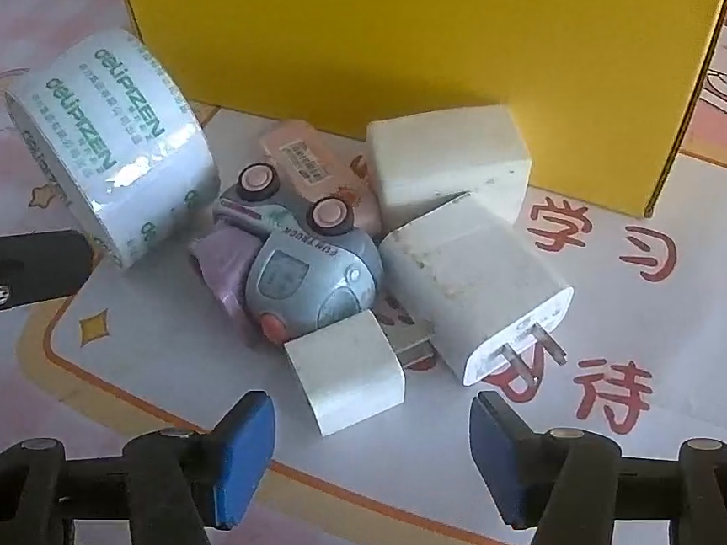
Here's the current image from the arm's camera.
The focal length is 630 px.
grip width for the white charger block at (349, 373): 28 millimetres.
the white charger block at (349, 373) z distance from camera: 176 millimetres.
